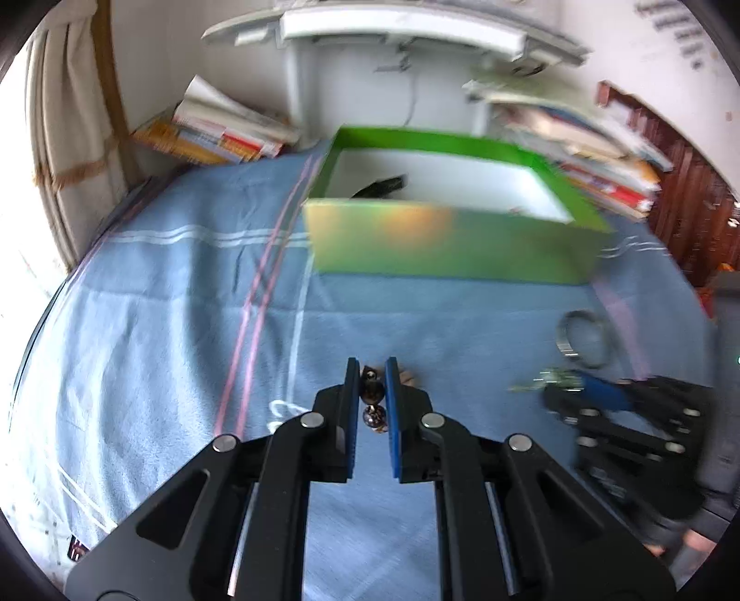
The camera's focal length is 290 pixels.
Query: dist the point at x=289, y=75 to the point at x=354, y=494? Answer in m. A rough figure will do. Just the number.
Result: 0.56
Query: dist the point at x=191, y=319 to the point at x=309, y=260? Answer in m. A rough figure will do. Just the number.
Result: 0.12
Query: dist the point at x=209, y=411 to the point at x=420, y=536? Answer in m. A rough figure will do. Just the number.
Result: 0.15
Query: Work out whether the point at x=309, y=260 or the point at x=209, y=411 is the more distant one.
Result: point at x=309, y=260
